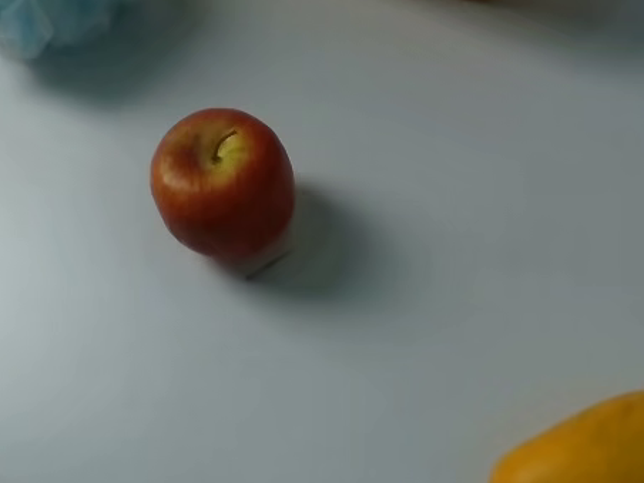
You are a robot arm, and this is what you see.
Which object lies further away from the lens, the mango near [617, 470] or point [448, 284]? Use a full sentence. Between the mango near [617, 470] and point [448, 284], the object deeper in the scene is point [448, 284].
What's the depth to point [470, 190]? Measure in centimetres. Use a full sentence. From the viewpoint of this photo, point [470, 190] is 50.1 centimetres away.
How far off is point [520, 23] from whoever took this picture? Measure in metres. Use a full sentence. Relative to the camera, point [520, 23] sits at a depth of 0.538 metres.
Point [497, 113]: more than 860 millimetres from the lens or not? No.
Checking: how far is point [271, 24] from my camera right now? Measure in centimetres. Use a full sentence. The z-distance from the camera to point [271, 24] is 55.1 centimetres.
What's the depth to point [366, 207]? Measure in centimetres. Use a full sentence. From where the picture was taken, point [366, 207] is about 50.2 centimetres away.
